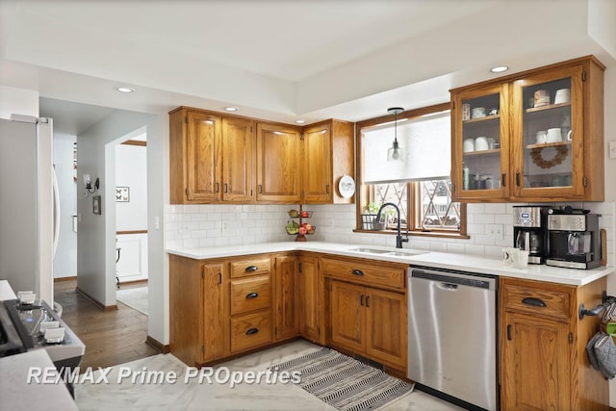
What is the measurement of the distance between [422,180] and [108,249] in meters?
4.14

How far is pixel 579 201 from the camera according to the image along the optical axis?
2557 millimetres

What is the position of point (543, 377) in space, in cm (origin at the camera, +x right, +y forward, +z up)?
(136, 233, -100)

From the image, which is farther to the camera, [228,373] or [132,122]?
[132,122]

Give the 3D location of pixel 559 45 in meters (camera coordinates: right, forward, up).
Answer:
(1.41, 2.25, 0.89)

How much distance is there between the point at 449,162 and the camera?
3.51 m

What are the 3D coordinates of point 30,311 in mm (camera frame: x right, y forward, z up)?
(-1040, 1509, -397)

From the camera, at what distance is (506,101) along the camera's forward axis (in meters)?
2.74

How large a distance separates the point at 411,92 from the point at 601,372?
2.25 m

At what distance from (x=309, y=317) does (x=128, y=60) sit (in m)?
2.67

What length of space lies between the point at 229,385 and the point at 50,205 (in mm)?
1783

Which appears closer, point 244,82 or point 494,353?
point 494,353

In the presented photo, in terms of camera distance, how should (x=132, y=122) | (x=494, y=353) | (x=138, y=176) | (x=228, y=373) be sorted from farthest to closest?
(x=138, y=176) → (x=132, y=122) → (x=228, y=373) → (x=494, y=353)

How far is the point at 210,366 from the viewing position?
3371 millimetres

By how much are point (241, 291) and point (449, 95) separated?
238 centimetres

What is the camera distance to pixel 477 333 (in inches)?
102

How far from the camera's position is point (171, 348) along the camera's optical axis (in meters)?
3.69

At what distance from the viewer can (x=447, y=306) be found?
2750 mm

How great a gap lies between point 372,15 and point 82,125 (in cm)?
493

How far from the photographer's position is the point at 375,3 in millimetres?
2410

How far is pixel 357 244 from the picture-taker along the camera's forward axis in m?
4.24

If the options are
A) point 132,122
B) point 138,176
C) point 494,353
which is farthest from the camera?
point 138,176

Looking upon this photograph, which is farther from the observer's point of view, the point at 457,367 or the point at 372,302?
the point at 372,302
